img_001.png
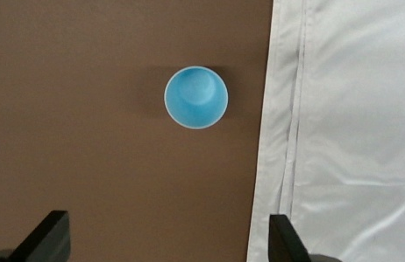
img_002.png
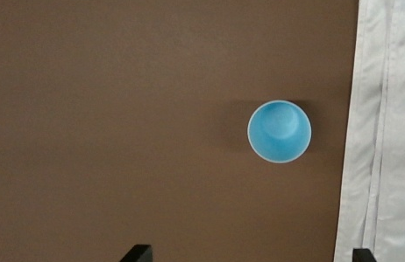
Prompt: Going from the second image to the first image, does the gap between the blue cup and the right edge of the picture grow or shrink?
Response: grow

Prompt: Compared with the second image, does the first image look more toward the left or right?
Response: right

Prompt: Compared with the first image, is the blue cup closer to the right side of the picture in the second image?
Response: yes

